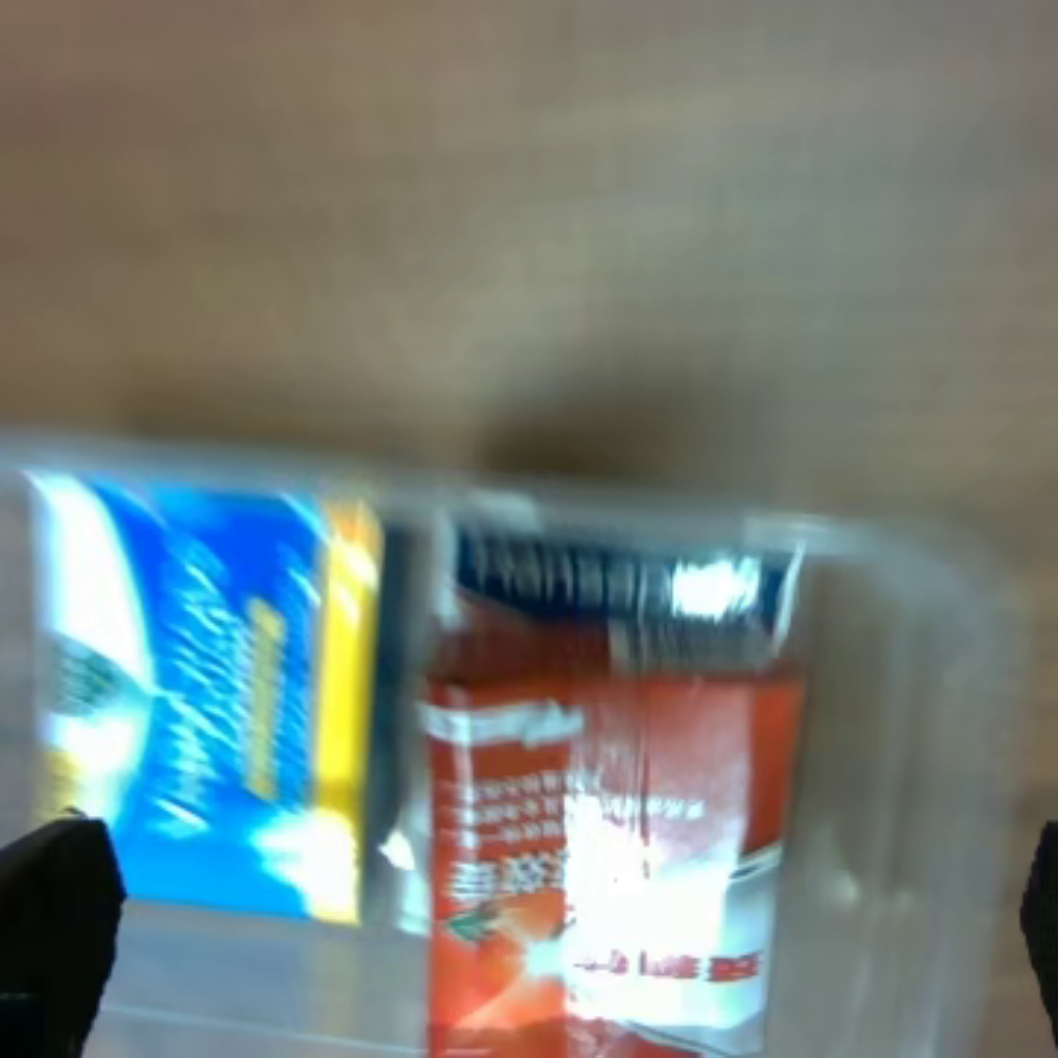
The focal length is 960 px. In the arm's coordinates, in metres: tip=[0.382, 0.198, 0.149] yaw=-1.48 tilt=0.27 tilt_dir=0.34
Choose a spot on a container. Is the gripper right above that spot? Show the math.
Container: pixel (230, 983)
Going straight down, the gripper lands at: (597, 602)
Error right in the picture ≈ -0.110 m
Error up in the picture ≈ -0.132 m
Picture right, in the arm's axes = (cos(yaw), sin(yaw)) = (cos(-1.48), sin(-1.48)) = (0.091, -0.996)
Picture up, in the arm's axes = (-sin(yaw), cos(yaw)) = (0.996, 0.091)
Move = error right × picture right + error up × picture up = -0.110 × (0.091, -0.996) + (-0.132) × (0.996, 0.091) = (-0.141, 0.098) m
Target = tip + move = (0.382, 0.198) + (-0.141, 0.098) = (0.241, 0.296) m
Distance to move = √((-0.141)² + 0.098²) = 0.172 m
Lined up (within 0.02 m)? 0.172 ≥ 0.02, so no
